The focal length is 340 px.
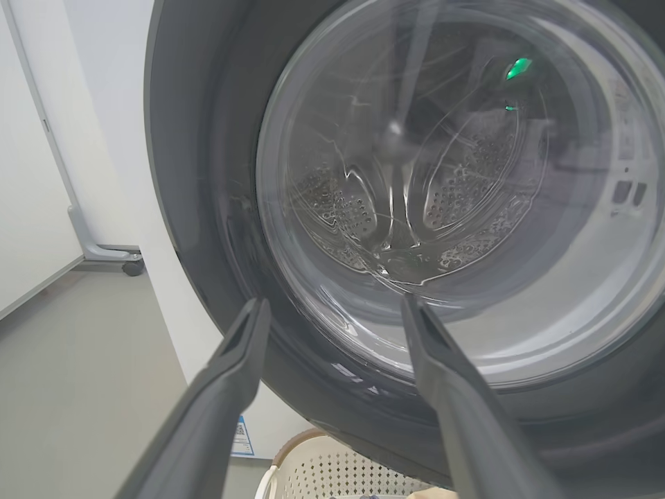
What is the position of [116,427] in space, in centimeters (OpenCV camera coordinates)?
(-38.1, 31.4, 57.5)

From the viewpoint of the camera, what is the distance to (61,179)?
959 mm

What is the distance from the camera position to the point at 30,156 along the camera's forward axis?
0.86 metres

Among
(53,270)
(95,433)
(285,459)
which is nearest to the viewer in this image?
(285,459)

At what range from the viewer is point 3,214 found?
2.655 ft

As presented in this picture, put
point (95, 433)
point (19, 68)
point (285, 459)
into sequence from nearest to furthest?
point (285, 459)
point (95, 433)
point (19, 68)

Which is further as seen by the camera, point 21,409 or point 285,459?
point 21,409

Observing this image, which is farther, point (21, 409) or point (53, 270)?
point (53, 270)

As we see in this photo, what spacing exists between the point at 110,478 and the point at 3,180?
758 mm

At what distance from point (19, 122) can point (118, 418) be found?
77.1 centimetres

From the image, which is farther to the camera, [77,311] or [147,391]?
[77,311]

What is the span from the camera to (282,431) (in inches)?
18.42

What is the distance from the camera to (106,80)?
27.8 cm

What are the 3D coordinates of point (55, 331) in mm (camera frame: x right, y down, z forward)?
(-671, 198, 797)

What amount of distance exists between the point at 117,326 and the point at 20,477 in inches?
14.42

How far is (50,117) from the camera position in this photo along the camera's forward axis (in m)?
0.88

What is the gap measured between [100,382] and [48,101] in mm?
730

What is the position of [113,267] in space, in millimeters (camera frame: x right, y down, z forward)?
(-691, 56, 1065)

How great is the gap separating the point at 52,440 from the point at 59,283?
1.955 ft

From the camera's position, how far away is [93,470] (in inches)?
20.04

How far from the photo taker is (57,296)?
36.37 inches

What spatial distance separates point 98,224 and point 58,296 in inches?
9.42

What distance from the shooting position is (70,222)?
998mm
